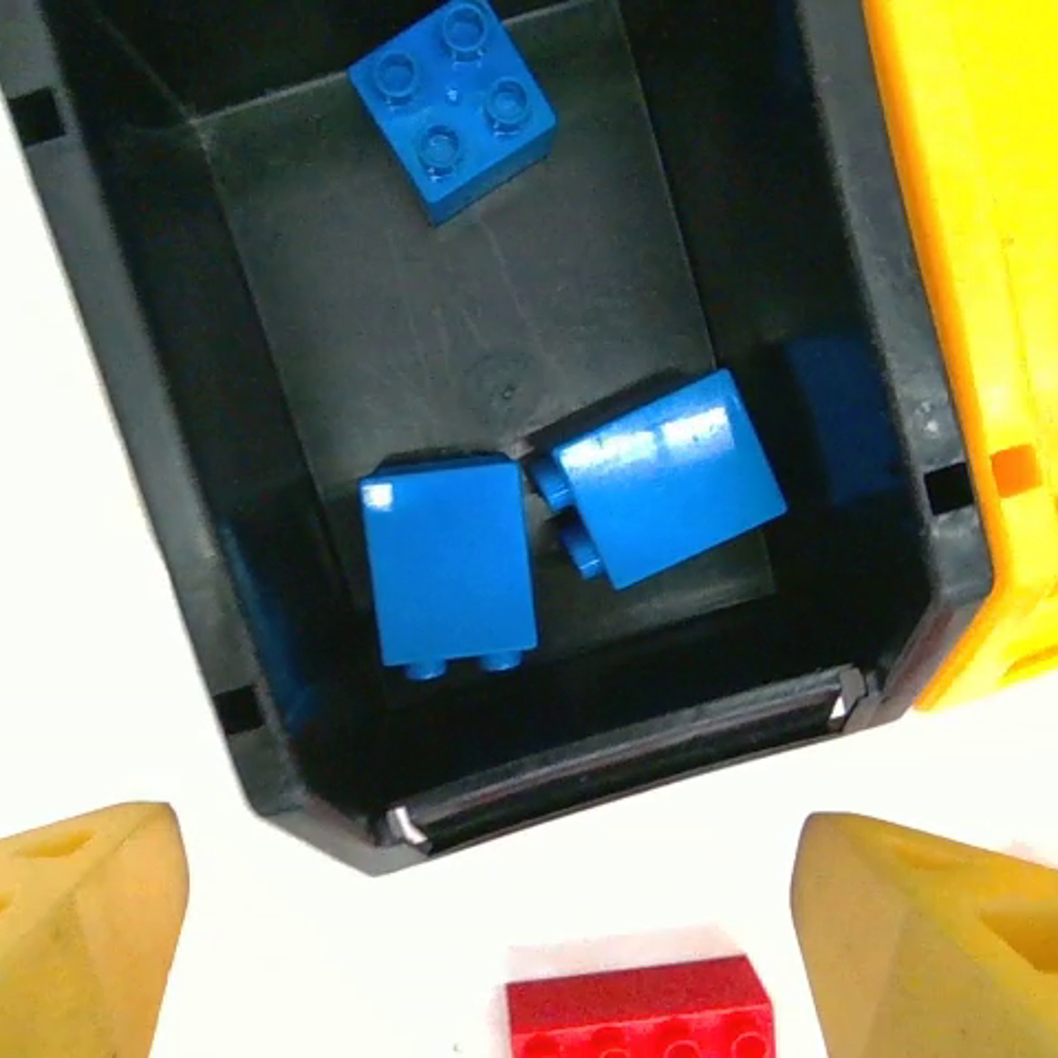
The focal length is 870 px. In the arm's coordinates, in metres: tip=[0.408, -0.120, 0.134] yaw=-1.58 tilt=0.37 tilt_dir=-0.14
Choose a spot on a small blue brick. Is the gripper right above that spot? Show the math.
Small blue brick: at (450, 93)
Where the gripper would land: (468, 671)
Gap right in the image ≈ -0.003 m
Gap up in the image ≈ 0.116 m
Image right, in the arm's axes = (cos(yaw), sin(yaw)) = (cos(-1.58), sin(-1.58)) = (-0.009, -1.000)
Image up, in the arm's axes = (-sin(yaw), cos(yaw)) = (1.000, -0.009)
Move = gap right · image right + gap up · image up = -0.003 · (-0.009, -1.000) + 0.116 · (1.000, -0.009) = (0.116, 0.002) m
Target = tip + move = (0.408, -0.120) + (0.116, 0.002) = (0.524, -0.118) m
Distance to move = √(0.116² + 0.002²) = 0.116 m
Lined up (within 0.02 m)? 0.116 ≥ 0.02, so no
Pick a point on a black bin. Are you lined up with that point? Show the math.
Black bin: at (289, 331)
Where the gripper would land: (468, 671)
Gap right in the image ≈ -0.040 m
Gap up in the image ≈ 0.072 m
Image right, in the arm's axes = (cos(yaw), sin(yaw)) = (cos(-1.58), sin(-1.58)) = (-0.009, -1.000)
Image up, in the arm's axes = (-sin(yaw), cos(yaw)) = (1.000, -0.009)
Move = gap right · image right + gap up · image up = -0.040 · (-0.009, -1.000) + 0.072 · (1.000, -0.009) = (0.072, 0.039) m
Target = tip + move = (0.408, -0.120) + (0.072, 0.039) = (0.480, -0.081) m
Distance to move = √(0.072² + 0.039²) = 0.082 m
Lined up (within 0.02 m)? 0.082 ≥ 0.02, so no
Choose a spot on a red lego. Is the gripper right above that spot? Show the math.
Red lego: at (706, 1008)
Where the gripper would land: (468, 671)
Gap right in the image ≈ 0.059 m
Gap up in the image ≈ -0.088 m
Image right, in the arm's axes = (cos(yaw), sin(yaw)) = (cos(-1.58), sin(-1.58)) = (-0.009, -1.000)
Image up, in the arm's axes = (-sin(yaw), cos(yaw)) = (1.000, -0.009)
Move = gap right · image right + gap up · image up = 0.059 · (-0.009, -1.000) + (-0.088) · (1.000, -0.009) = (-0.089, -0.058) m
Target = tip + move = (0.408, -0.120) + (-0.089, -0.058) = (0.319, -0.178) m
Distance to move = √((-0.089)² + (-0.058)²) = 0.106 m
Lined up (within 0.02 m)? 0.106 ≥ 0.02, so no
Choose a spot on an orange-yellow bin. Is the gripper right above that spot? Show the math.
Orange-yellow bin: at (1043, 122)
Where the gripper would land: (468, 671)
Gap right in the image ≈ 0.132 m
Gap up in the image ≈ 0.120 m
Image right, in the arm's axes = (cos(yaw), sin(yaw)) = (cos(-1.58), sin(-1.58)) = (-0.009, -1.000)
Image up, in the arm's axes = (-sin(yaw), cos(yaw)) = (1.000, -0.009)
Move = gap right · image right + gap up · image up = 0.132 · (-0.009, -1.000) + 0.120 · (1.000, -0.009) = (0.119, -0.133) m
Target = tip + move = (0.408, -0.120) + (0.119, -0.133) = (0.527, -0.253) m
Distance to move = √(0.119² + (-0.133)²) = 0.178 m
Lined up (within 0.02 m)? 0.178 ≥ 0.02, so no
